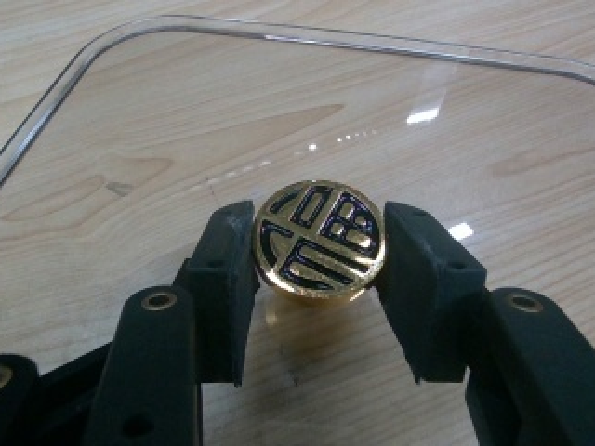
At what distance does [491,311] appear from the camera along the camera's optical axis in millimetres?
70

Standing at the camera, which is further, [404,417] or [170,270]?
[170,270]

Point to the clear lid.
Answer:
(118, 119)

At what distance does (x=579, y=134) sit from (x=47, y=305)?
0.659 feet

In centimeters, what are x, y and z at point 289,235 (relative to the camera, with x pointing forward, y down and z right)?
(8.8, 0.3, -0.2)

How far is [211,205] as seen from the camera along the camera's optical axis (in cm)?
14.2

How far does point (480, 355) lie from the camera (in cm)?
7.2

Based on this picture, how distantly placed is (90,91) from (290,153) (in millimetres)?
96

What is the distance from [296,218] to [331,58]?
4.81 inches

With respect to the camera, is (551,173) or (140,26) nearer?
(551,173)

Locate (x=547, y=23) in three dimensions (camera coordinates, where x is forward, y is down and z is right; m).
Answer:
(0.201, -0.097, 0.122)

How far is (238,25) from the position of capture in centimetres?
19.9

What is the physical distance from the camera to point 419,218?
0.091m

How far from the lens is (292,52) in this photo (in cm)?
18.7

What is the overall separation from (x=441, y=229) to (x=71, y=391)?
7.6 centimetres

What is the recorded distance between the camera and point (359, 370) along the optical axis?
11.3 centimetres

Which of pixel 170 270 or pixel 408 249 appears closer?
pixel 408 249

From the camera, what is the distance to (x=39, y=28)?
20.0 cm
